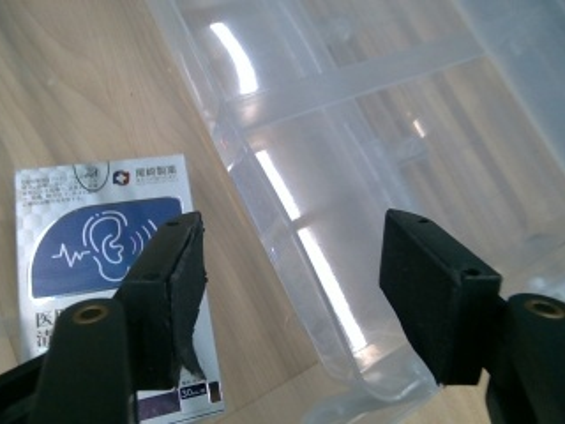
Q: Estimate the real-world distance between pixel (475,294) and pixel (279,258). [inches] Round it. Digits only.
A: 7
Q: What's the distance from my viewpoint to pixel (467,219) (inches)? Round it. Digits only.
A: 12
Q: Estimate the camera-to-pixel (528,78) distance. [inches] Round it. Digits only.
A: 15
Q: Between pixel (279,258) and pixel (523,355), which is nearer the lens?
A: pixel (523,355)
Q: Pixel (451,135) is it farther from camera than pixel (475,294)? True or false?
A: True
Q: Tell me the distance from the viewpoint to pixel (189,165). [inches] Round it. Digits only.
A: 10
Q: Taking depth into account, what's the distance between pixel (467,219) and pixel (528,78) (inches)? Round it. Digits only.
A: 7
